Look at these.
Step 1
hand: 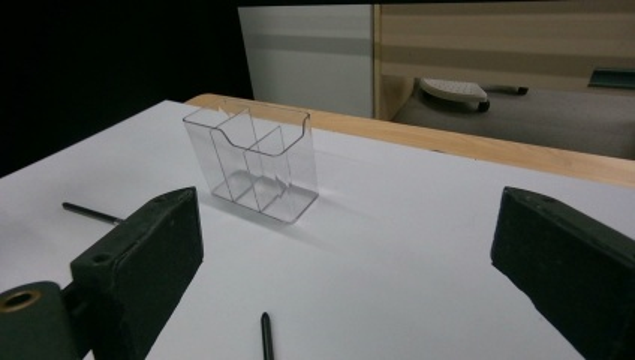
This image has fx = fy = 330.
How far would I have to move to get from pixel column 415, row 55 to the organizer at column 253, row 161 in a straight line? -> 130.6 cm
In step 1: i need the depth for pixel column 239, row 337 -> 25.0 cm
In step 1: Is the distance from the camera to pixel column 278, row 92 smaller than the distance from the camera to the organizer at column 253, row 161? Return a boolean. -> False
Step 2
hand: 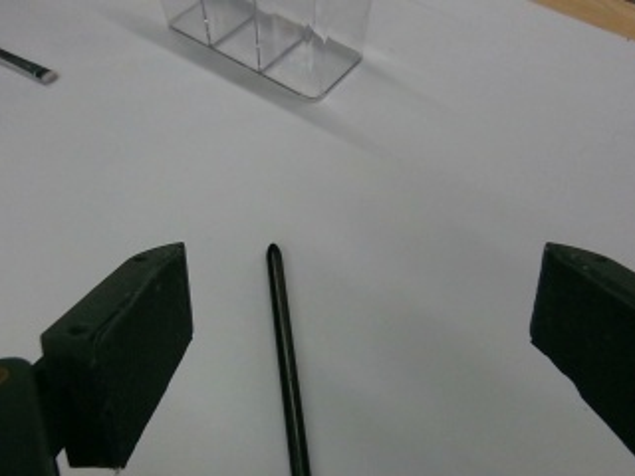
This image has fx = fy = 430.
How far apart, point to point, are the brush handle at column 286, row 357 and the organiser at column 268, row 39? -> 17.6 cm
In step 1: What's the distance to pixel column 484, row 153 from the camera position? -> 44.8 cm
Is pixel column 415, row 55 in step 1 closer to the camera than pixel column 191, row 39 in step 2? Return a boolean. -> False
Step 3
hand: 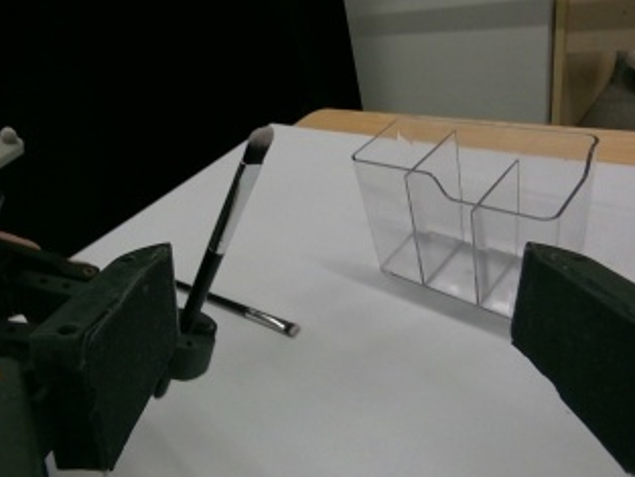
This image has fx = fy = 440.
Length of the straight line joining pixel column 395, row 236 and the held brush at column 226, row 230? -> 17.2 cm
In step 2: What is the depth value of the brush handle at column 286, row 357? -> 18.1 cm
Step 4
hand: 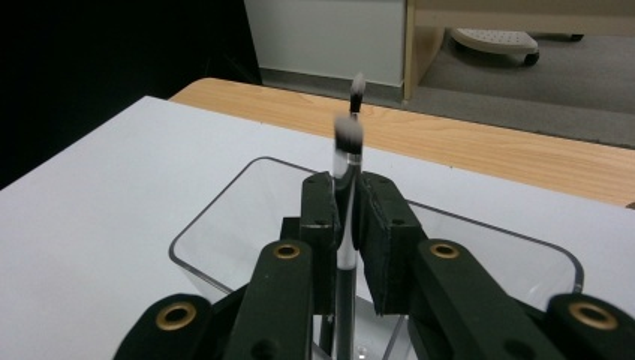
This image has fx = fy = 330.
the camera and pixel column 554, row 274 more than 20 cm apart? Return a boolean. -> False
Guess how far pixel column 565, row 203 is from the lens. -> 23.1 cm
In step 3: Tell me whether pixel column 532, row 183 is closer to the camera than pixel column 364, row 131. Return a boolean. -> True
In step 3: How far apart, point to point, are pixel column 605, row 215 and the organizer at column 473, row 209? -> 15.7 cm
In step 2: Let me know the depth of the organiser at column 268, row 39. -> 24.4 cm
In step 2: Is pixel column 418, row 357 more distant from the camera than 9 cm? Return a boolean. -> True
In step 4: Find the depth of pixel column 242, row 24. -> 134.8 cm
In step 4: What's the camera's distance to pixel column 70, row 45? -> 105.4 cm
